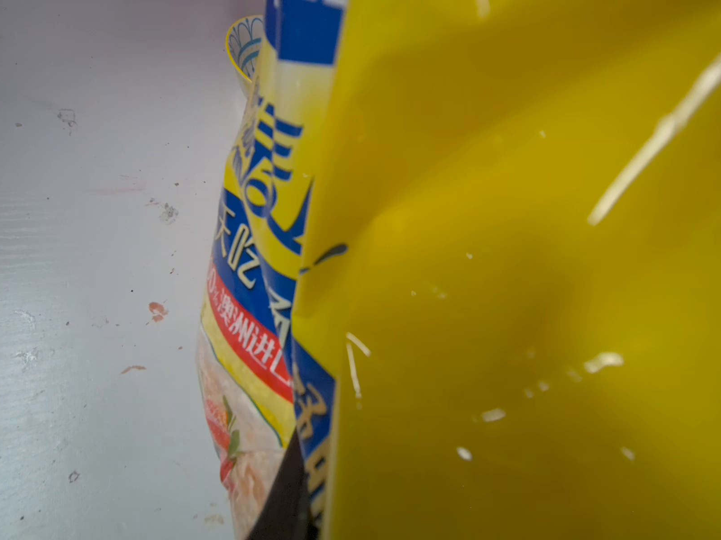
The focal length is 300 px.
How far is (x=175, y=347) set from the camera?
18.0 cm

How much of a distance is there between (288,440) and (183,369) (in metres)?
0.132

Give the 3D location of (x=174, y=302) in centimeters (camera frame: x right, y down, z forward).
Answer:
(-12.5, 2.0, 19.0)

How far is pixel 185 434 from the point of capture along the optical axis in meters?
0.165

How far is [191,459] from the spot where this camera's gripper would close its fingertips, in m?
0.119

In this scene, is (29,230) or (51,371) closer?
(51,371)

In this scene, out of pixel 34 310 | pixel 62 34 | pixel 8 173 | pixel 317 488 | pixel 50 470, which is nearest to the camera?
pixel 317 488

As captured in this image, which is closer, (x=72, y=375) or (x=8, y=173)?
(x=72, y=375)

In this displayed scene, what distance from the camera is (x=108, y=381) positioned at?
0.521 ft

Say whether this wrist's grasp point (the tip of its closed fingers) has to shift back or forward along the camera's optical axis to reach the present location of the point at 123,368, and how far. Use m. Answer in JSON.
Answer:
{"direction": "forward", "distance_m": 0.069}

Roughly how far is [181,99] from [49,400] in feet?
0.797

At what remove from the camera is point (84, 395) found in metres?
0.152

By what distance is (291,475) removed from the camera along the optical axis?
7.0 centimetres

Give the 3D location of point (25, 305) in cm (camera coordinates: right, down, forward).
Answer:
(-19.3, 1.9, 15.5)

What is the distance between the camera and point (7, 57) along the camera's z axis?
20.9 centimetres

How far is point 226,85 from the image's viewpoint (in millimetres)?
293

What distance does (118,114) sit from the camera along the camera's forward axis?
22.9 cm

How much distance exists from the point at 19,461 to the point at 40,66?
0.274 metres

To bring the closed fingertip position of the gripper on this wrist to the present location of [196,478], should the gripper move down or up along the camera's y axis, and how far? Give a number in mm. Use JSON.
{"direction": "down", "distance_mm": 58}

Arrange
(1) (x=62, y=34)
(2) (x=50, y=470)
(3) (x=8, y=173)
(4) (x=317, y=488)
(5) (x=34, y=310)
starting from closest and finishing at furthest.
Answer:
(4) (x=317, y=488)
(2) (x=50, y=470)
(5) (x=34, y=310)
(3) (x=8, y=173)
(1) (x=62, y=34)

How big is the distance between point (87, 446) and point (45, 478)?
1.8 centimetres

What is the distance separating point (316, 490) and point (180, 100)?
0.315 meters

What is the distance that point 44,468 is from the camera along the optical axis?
0.135 m

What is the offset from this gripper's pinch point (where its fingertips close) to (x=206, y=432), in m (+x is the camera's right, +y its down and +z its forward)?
(-0.081, 0.040, 0.075)

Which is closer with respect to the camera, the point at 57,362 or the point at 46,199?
the point at 57,362

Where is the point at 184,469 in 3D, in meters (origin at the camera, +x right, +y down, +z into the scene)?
(-0.098, 0.102, 0.159)
